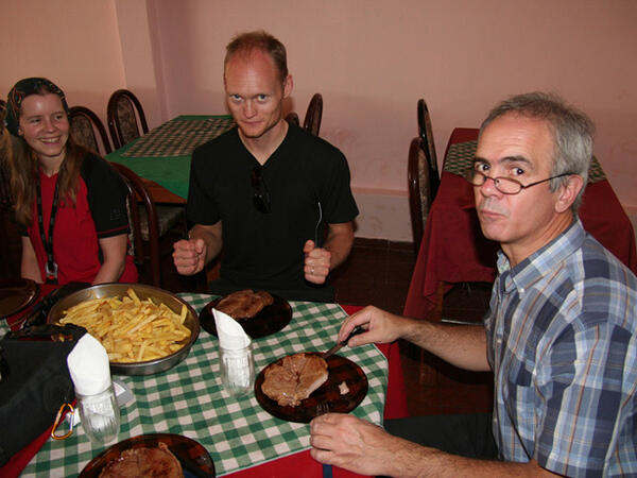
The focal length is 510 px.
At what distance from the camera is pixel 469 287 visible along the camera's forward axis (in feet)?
11.9

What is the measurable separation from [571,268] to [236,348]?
0.88 m

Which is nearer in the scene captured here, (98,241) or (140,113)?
(98,241)

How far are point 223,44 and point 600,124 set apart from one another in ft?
10.3

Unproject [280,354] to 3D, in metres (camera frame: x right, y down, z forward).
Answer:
(-0.11, 0.35, 1.56)

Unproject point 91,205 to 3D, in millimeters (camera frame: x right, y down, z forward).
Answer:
(-983, -145, 2228)

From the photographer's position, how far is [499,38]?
3879mm

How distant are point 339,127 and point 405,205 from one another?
887 mm

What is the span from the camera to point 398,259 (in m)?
4.29

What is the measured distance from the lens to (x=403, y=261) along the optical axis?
4.26m

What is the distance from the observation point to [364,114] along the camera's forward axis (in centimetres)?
436

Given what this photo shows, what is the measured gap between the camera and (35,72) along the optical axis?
492cm

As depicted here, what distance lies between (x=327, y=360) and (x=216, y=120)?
3293mm

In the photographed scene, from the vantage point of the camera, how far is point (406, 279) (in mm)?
3983

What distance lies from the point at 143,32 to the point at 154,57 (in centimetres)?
21

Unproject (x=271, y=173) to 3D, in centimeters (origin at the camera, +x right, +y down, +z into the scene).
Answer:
(-20, -28, 219)

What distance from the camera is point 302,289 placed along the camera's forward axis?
2337 millimetres

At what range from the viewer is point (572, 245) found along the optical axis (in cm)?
130

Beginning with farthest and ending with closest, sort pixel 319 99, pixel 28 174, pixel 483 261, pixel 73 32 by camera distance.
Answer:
pixel 73 32, pixel 319 99, pixel 483 261, pixel 28 174

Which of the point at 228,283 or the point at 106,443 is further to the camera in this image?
the point at 228,283

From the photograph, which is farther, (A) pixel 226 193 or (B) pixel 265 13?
(B) pixel 265 13

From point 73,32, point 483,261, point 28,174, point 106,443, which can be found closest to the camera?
point 106,443

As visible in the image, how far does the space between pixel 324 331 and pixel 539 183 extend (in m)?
0.79
